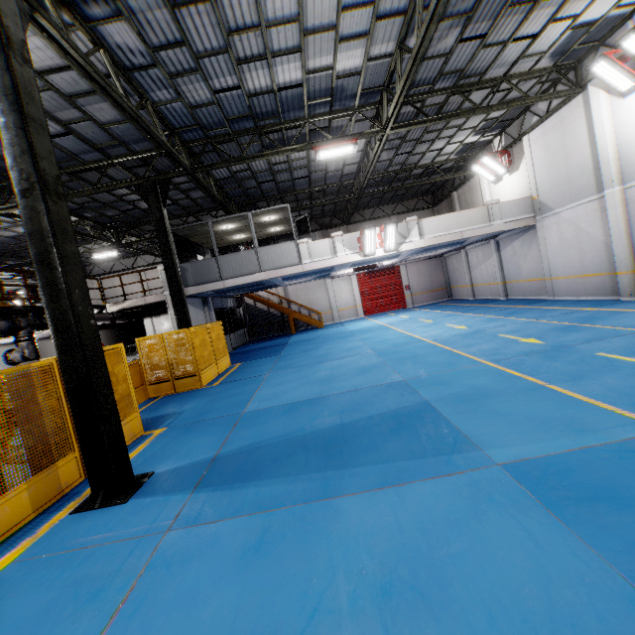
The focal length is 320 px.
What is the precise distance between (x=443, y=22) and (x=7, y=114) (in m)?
10.4

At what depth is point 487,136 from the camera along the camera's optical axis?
17188 mm

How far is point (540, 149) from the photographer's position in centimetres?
1453

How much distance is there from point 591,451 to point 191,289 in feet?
51.1

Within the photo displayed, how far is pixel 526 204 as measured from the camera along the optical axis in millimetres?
15609

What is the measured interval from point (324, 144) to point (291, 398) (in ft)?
31.1

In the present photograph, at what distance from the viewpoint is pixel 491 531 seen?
2.84 metres

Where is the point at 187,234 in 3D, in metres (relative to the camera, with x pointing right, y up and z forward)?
(-6.99, 4.44, 17.02)

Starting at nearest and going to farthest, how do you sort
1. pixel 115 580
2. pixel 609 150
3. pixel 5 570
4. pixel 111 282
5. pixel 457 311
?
1. pixel 115 580
2. pixel 5 570
3. pixel 609 150
4. pixel 457 311
5. pixel 111 282

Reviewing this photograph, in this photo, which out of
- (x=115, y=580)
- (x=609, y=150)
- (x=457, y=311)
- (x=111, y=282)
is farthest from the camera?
(x=111, y=282)

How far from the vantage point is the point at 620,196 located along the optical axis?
11.3m

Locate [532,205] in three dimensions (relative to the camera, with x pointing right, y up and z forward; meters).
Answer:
(10.57, 5.49, 15.62)

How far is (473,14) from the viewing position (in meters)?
8.70

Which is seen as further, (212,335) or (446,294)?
(446,294)

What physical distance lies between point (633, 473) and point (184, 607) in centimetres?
442

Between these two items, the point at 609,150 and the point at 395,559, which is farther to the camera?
the point at 609,150

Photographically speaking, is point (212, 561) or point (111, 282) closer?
point (212, 561)

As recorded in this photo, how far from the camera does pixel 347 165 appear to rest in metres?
17.2

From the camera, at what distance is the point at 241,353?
19.4 metres

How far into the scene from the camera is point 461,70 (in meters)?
11.1

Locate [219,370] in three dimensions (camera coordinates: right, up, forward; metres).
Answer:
(-4.31, -2.34, 14.00)

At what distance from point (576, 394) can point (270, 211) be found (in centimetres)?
1430

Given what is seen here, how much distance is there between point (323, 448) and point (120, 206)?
17.6 metres
